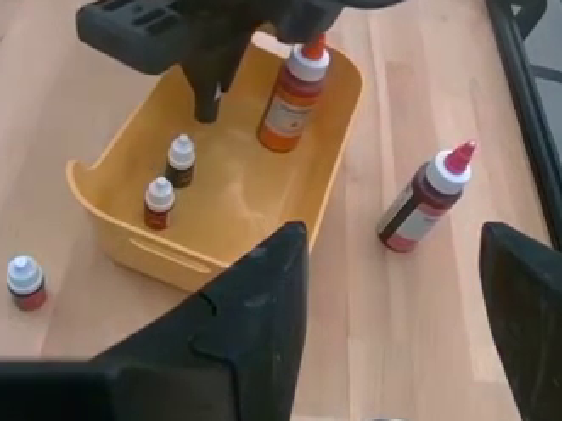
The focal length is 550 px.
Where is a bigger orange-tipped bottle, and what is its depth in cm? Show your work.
Position in the image: (292, 94)
Edge pixels: (275, 84), (318, 101)
Apparent size = sqrt((318 - 275)^2 + (101 - 84)^2) = 46 px
Actual size ≈ 3.3 cm
Depth = focal length * actual size / apparent size = 550 * 3.3 / 46 = 39.5 cm
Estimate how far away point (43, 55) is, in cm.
43.5
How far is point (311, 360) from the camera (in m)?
0.363
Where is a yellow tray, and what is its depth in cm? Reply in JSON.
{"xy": [235, 185], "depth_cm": 41.6}
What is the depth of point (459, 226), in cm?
47.0
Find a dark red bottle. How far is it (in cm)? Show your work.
Position in the image: (430, 197)
Edge pixels: (412, 177), (447, 209)
Apparent size = sqrt((447 - 412)^2 + (209 - 177)^2) = 47 px
Actual size ≈ 3.3 cm
Depth = focal length * actual size / apparent size = 550 * 3.3 / 47 = 38.6 cm
